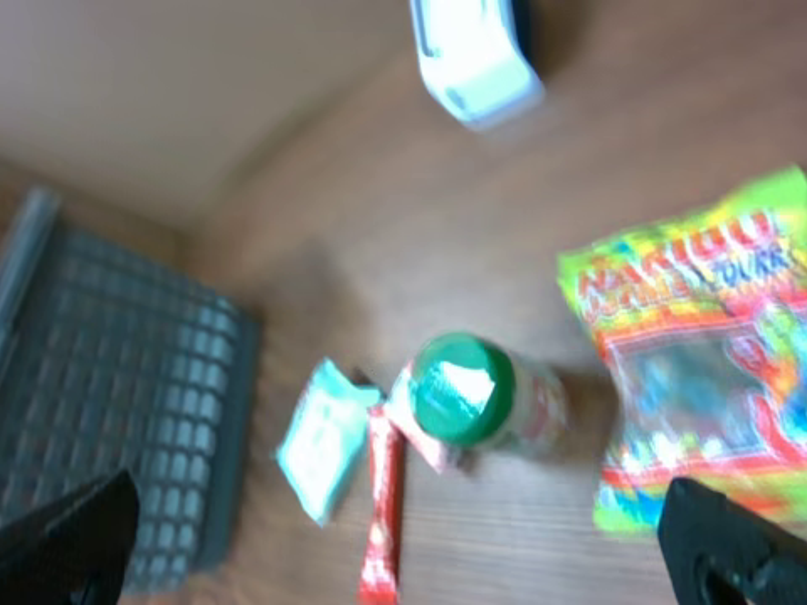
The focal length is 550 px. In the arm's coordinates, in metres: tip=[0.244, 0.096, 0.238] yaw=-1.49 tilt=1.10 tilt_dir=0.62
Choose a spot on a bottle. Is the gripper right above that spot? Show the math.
Bottle: at (488, 395)
Where the gripper would land: (779, 540)
Offset right in the image ≈ -0.104 m
Offset up in the image ≈ 0.074 m
Image right, in the arm's axes = (cos(yaw), sin(yaw)) = (cos(-1.49), sin(-1.49)) = (0.081, -0.997)
Image up, in the arm's axes = (-sin(yaw), cos(yaw)) = (0.997, 0.081)
Move = offset right × image right + offset up × image up = -0.104 × (0.081, -0.997) + 0.074 × (0.997, 0.081) = (0.065, 0.110) m
New position = tip + move = (0.244, 0.096) + (0.065, 0.110) = (0.309, 0.206) m
Distance to move = √(0.065² + 0.110²) = 0.128 m
Lined up (within 0.02 m)? 0.128 ≥ 0.02, so no
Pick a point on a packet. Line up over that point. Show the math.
Packet: at (703, 294)
Where the gripper would land: (779, 540)
Offset right in the image ≈ 0.001 m
Offset up in the image ≈ 0.117 m
Image right, in the arm's axes = (cos(yaw), sin(yaw)) = (cos(-1.49), sin(-1.49)) = (0.081, -0.997)
Image up, in the arm's axes = (-sin(yaw), cos(yaw)) = (0.997, 0.081)
Move = offset right × image right + offset up × image up = 0.001 × (0.081, -0.997) + 0.117 × (0.997, 0.081) = (0.117, 0.008) m
New position = tip + move = (0.244, 0.096) + (0.117, 0.008) = (0.361, 0.104) m
Distance to move = √(0.117² + 0.008²) = 0.117 m
Already lined up (within 0.02 m)? 0.117 ≥ 0.02, so no
